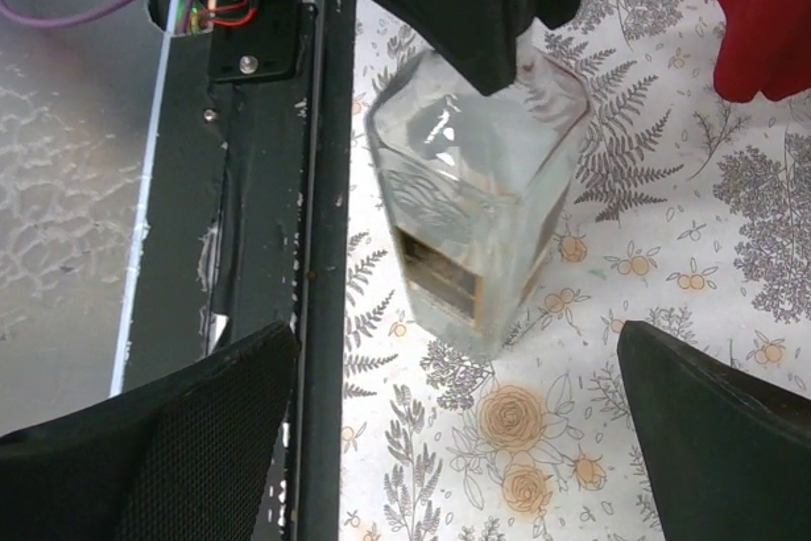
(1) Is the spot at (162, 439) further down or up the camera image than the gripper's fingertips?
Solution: down
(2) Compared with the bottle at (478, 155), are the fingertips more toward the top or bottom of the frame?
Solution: bottom
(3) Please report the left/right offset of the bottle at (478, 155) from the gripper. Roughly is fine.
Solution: right 6 mm
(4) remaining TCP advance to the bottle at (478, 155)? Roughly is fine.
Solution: 65 mm
